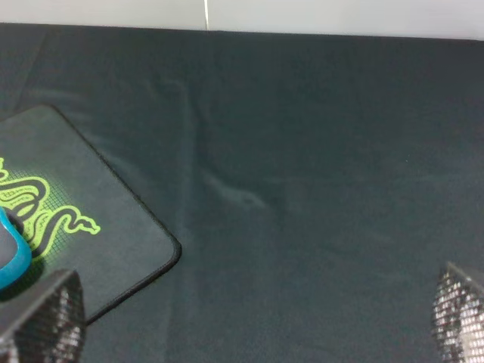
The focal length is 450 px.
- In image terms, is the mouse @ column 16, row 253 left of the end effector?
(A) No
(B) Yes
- (B)
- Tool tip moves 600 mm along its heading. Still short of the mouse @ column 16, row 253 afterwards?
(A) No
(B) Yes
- (A)
